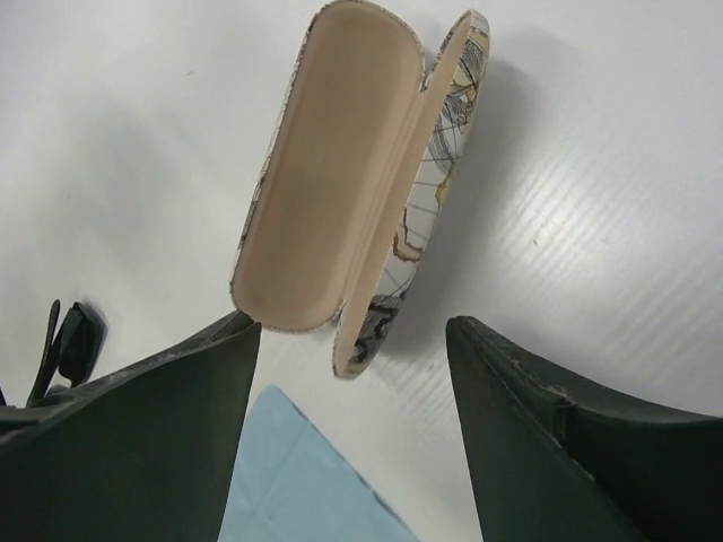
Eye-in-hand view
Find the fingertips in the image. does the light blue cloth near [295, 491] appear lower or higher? The light blue cloth near [295, 491] is lower in the image.
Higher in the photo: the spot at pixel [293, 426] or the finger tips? In the photo, the finger tips appear higher than the spot at pixel [293, 426].
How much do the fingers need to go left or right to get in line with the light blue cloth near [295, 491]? That's 3.4 centimeters to the left.
